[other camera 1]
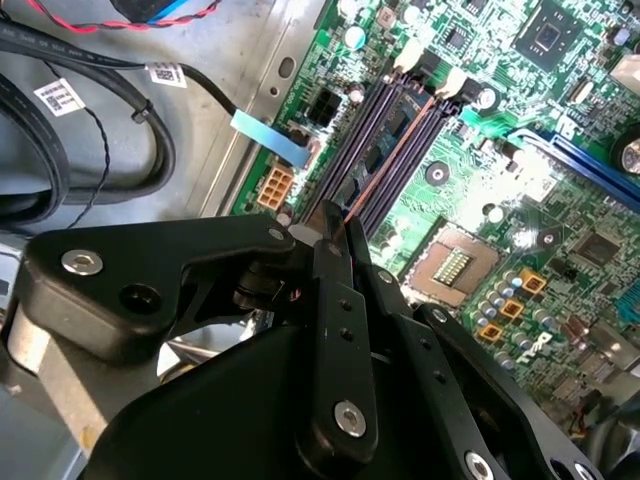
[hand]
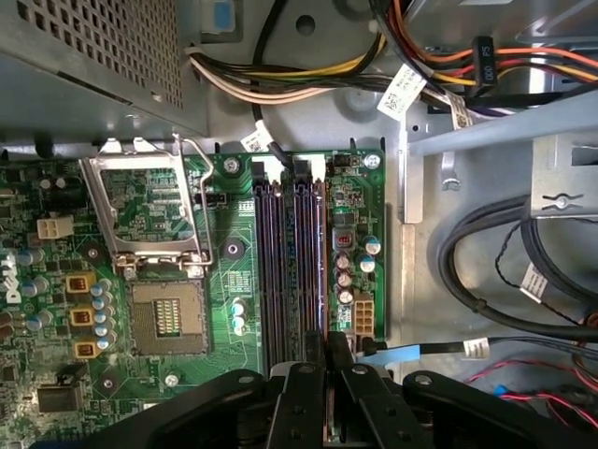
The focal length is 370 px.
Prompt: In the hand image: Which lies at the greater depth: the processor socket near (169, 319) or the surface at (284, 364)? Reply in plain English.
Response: For the processor socket near (169, 319) versus the surface at (284, 364), the deeper object is the processor socket near (169, 319).

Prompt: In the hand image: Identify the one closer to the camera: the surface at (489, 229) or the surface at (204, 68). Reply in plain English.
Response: The surface at (489, 229) and the surface at (204, 68) differ in depth, and the closer of them is the surface at (204, 68).

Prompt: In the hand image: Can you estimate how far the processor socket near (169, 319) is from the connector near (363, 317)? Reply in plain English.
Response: Measured point to point, the connector near (363, 317) and the processor socket near (169, 319) are 10.5 cm apart.

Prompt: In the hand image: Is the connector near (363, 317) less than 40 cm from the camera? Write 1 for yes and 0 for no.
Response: 1

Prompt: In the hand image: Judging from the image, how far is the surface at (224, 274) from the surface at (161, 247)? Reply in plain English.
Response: The surface at (161, 247) lies at a distance from the surface at (224, 274) of about 3.5 cm.

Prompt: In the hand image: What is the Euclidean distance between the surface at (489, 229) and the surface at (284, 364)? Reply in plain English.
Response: Taking depth into account, the surface at (489, 229) and the surface at (284, 364) are 14.7 cm apart.

